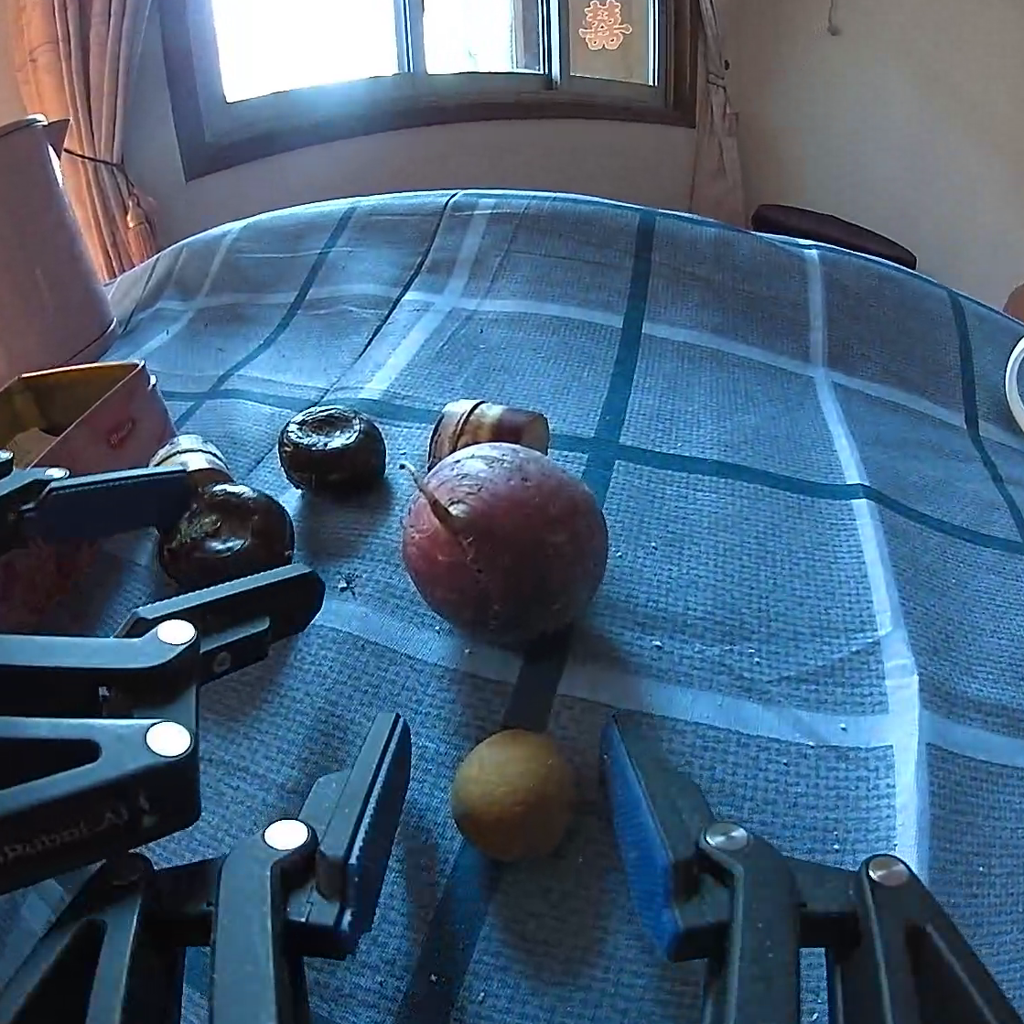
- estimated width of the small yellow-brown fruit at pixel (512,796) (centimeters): 2.4
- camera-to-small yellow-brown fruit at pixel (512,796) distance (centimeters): 9.8
